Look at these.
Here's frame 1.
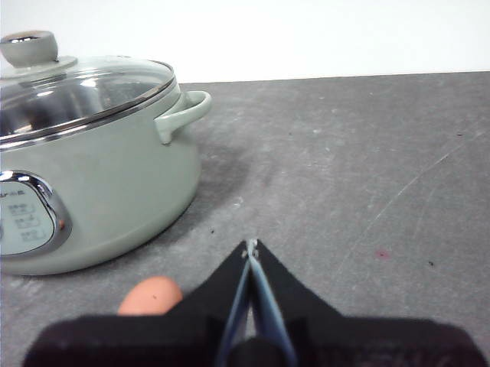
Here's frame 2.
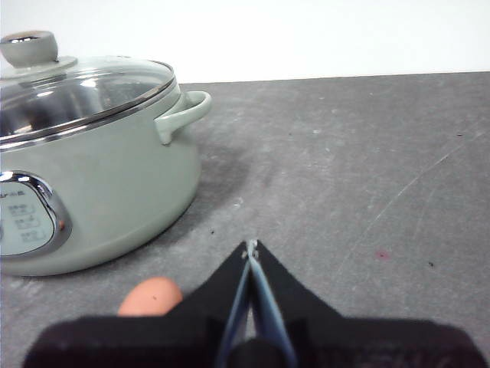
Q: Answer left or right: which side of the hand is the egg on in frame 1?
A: Left.
